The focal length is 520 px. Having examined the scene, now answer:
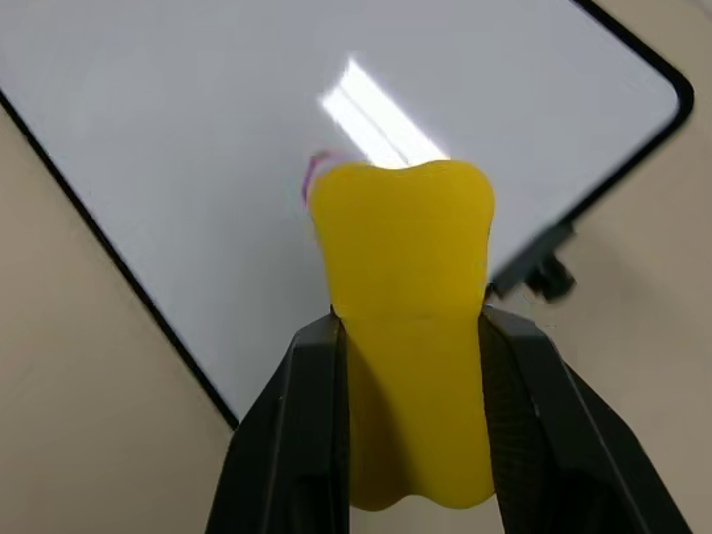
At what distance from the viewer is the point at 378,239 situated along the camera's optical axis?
0.316ft

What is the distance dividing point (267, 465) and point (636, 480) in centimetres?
4.4

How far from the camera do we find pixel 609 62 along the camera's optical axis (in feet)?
0.581

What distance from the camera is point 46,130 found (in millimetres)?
231

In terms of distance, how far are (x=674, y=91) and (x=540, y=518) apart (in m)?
0.161

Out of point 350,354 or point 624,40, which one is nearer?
point 350,354

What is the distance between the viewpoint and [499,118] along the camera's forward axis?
18.4 cm

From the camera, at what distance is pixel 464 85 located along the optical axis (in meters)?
0.189

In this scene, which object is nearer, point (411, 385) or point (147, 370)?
point (411, 385)

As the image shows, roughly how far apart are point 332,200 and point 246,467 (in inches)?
2.05

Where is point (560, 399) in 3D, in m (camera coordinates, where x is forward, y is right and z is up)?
(0.067, 0.027, -0.017)

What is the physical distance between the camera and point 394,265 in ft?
0.312

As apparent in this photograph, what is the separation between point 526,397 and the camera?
2.71 inches

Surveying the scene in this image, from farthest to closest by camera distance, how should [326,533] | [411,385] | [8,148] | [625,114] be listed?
[8,148], [625,114], [411,385], [326,533]

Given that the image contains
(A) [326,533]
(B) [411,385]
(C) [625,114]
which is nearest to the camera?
(A) [326,533]

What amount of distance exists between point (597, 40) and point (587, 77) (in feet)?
0.045

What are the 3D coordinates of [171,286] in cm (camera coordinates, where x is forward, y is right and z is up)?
(21.0, -7.4, -0.8)

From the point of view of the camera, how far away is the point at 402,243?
0.314 feet

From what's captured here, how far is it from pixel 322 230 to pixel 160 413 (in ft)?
0.461

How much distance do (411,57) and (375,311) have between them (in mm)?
136

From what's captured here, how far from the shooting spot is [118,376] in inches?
8.11

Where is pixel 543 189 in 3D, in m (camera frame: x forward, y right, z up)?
(0.176, 0.063, 0.026)

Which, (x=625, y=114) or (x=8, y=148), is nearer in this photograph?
(x=625, y=114)
